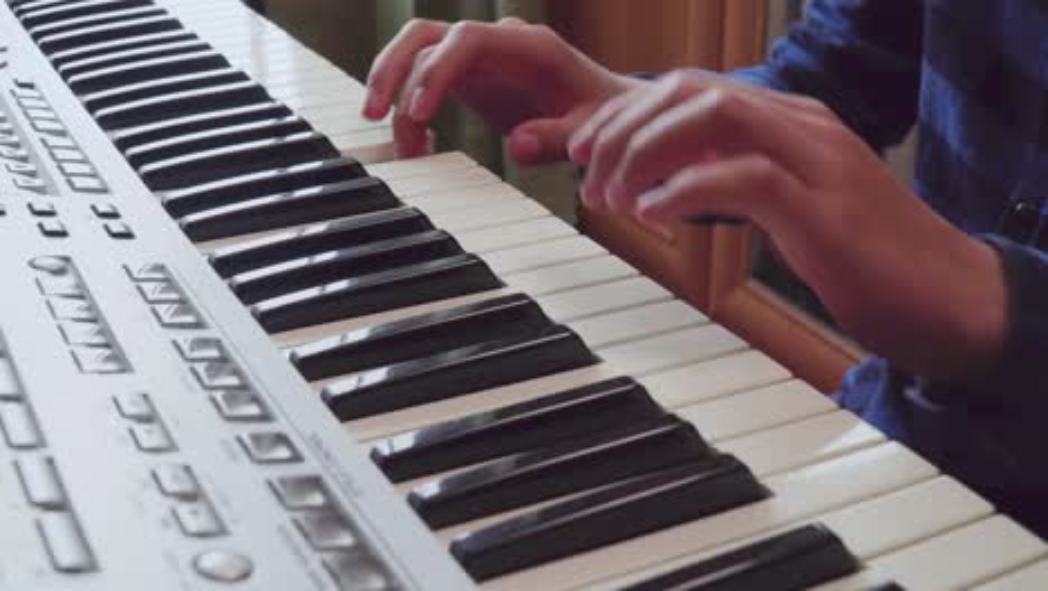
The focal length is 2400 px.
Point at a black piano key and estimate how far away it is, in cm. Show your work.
Pixel: (607, 516)
Edge pixels: (457, 558), (751, 475)
Span in pixels = √((751 - 457)² + (558 - 475)²) = 305 px
Physical span ≈ 8.0 cm
Distance = focal length × physical span / span in pixels = 2400 × 8.0 / 305 = 63.0 cm
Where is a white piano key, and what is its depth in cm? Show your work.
Pixel: (798, 439)
Edge pixels: (719, 446), (881, 433)
Span in pixels = √((881 - 719)² + (446 - 433)²) = 163 px
Physical span ≈ 4.5 cm
Distance = focal length × physical span / span in pixels = 2400 × 4.5 / 163 = 66.3 cm
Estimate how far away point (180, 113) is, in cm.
91.0
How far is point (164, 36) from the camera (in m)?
1.00
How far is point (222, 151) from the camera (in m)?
0.86
